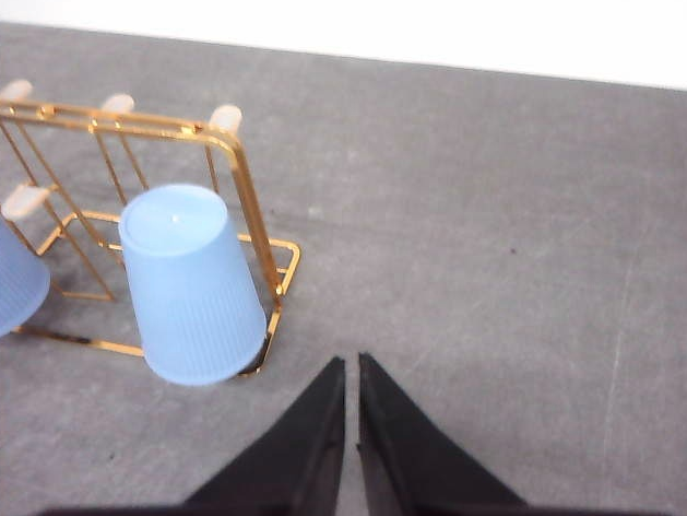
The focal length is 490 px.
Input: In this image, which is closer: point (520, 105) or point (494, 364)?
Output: point (494, 364)
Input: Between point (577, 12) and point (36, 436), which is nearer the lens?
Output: point (36, 436)
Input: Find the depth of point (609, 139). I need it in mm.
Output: approximately 522 millimeters
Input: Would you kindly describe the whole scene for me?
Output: A gold-coloured wire rack with pale tips stands on the left side of a grey surface, with light blue cups turned upside down on it. The right side of the surface is mostly empty, and a bright white area runs along the top. Dark gripper fingers reach in from the bottom edge.
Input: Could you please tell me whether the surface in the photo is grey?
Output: Yes, the surface is grey.
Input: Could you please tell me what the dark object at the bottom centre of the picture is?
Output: The gripper's fingers.
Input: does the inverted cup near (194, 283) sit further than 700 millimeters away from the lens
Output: nope
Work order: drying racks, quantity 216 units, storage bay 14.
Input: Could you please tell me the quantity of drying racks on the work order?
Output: 216 units.
